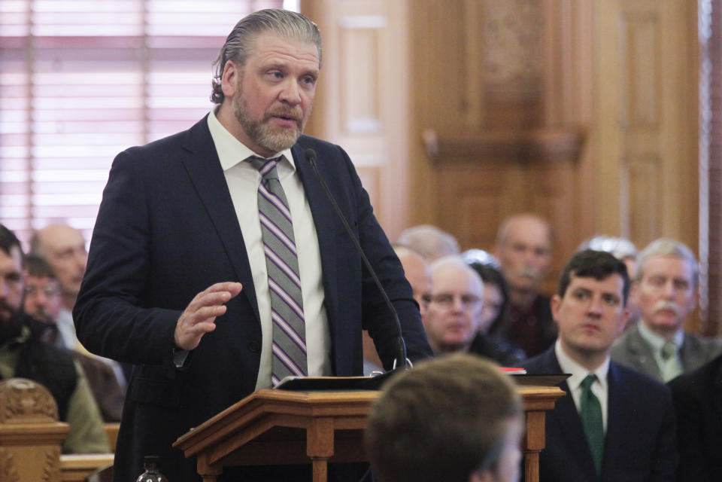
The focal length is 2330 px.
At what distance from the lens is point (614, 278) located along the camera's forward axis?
8625 mm

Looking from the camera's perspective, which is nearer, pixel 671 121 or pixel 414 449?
pixel 414 449

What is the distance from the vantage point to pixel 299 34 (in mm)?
5523

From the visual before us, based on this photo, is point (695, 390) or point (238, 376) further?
point (695, 390)

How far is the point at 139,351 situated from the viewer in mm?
4934

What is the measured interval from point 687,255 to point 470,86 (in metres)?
4.17

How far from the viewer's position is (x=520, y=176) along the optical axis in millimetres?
15656

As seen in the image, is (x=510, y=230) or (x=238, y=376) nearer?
(x=238, y=376)

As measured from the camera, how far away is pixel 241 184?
221 inches

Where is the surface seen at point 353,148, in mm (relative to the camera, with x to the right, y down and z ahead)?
(-47, -603, 15242)

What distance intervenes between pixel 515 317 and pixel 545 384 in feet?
26.9

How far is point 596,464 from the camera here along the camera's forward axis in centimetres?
779

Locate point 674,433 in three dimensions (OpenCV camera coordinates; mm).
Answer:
(1082, 662, 8023)

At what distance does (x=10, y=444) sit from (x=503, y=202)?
9433 mm

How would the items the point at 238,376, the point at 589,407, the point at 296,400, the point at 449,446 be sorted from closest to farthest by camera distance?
the point at 449,446 < the point at 296,400 < the point at 238,376 < the point at 589,407

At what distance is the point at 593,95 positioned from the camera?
14.5 m

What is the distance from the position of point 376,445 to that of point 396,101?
11931 millimetres

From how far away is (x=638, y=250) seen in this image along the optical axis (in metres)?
14.5

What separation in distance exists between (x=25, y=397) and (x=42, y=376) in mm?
1915

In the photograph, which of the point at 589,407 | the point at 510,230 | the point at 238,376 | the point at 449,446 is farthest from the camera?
the point at 510,230

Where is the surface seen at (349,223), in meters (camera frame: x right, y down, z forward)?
(-0.03, -0.04, 5.59)

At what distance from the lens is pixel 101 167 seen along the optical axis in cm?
1559

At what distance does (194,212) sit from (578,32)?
9481 millimetres
